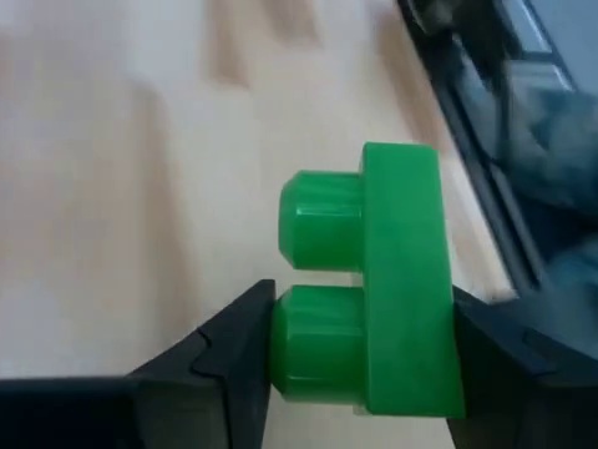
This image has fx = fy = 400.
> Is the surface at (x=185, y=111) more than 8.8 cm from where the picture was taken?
Yes
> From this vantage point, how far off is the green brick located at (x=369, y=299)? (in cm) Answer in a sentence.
The green brick located at (x=369, y=299) is at a depth of 8.5 cm.
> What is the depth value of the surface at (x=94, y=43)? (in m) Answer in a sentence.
The surface at (x=94, y=43) appears at a camera distance of 0.166 m.
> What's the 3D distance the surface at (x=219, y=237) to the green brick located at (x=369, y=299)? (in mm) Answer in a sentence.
The distance of the surface at (x=219, y=237) from the green brick located at (x=369, y=299) is about 74 mm.
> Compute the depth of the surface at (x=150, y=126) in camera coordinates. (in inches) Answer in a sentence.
The surface at (x=150, y=126) lies at roughly 6.2 in from the camera.
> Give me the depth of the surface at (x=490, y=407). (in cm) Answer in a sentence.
The surface at (x=490, y=407) lies at roughly 6.8 cm from the camera.
